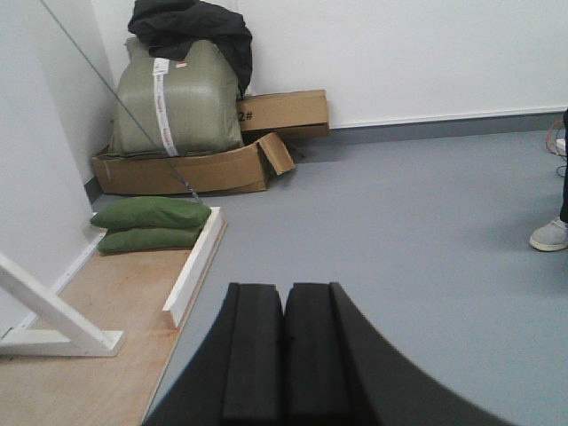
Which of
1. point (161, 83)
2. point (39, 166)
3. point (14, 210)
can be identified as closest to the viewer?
point (14, 210)

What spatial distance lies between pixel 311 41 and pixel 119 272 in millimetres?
1534

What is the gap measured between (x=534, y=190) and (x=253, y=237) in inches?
48.43

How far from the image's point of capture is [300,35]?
2368mm

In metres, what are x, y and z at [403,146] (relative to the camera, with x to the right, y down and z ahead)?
(0.676, -0.301, 2.497)

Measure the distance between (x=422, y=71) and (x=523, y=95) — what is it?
0.556m

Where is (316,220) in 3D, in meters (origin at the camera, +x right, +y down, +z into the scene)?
(0.141, 0.091, 1.914)

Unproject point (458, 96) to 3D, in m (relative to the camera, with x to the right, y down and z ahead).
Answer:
(0.957, -0.570, 2.427)

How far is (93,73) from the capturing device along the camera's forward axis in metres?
2.373

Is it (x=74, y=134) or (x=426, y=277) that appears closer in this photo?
(x=426, y=277)

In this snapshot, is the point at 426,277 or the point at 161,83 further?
the point at 161,83

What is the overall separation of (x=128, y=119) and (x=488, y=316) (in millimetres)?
1703

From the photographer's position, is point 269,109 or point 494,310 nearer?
point 494,310

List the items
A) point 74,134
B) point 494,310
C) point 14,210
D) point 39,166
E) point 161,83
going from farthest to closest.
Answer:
1. point 74,134
2. point 161,83
3. point 39,166
4. point 14,210
5. point 494,310

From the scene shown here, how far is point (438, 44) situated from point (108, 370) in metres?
2.117

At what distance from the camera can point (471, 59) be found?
232.1 cm

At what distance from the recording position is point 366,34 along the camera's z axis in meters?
2.323

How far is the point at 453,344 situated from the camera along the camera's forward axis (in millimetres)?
1238

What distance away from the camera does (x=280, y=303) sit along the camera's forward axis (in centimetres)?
12.6

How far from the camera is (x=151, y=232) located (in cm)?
179.0

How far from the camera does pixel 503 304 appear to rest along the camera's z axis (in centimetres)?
135.1

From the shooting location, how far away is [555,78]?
7.631 feet

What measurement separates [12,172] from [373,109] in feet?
5.936
